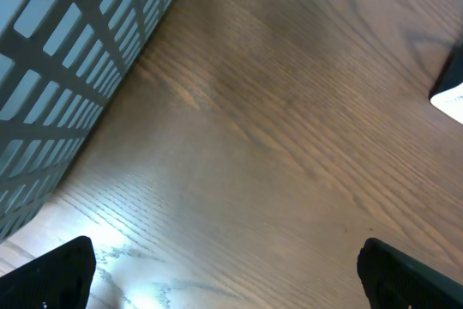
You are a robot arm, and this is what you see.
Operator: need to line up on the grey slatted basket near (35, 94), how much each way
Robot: 9.8 centimetres left and 3.7 centimetres up should do it.
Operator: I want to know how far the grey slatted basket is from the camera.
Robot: The grey slatted basket sits about 14.3 centimetres away.
